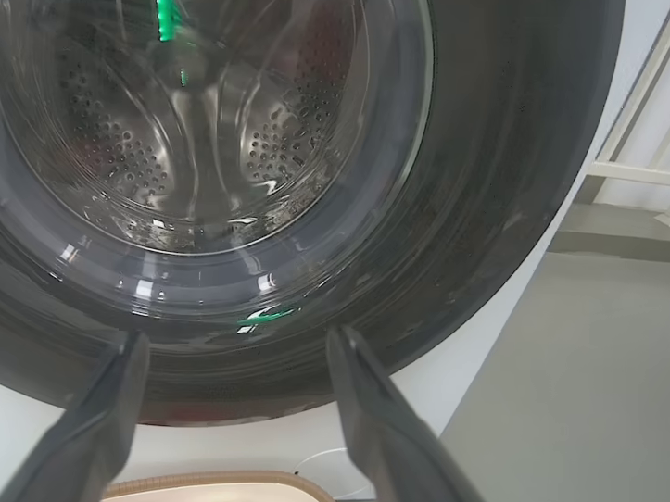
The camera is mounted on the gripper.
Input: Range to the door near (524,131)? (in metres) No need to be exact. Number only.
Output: 0.31
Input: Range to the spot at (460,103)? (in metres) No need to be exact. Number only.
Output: 0.31
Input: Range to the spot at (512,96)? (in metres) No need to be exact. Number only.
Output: 0.30
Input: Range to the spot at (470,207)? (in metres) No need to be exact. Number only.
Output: 0.33
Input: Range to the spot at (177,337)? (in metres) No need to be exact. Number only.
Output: 0.35
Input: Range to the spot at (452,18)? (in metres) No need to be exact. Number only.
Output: 0.28
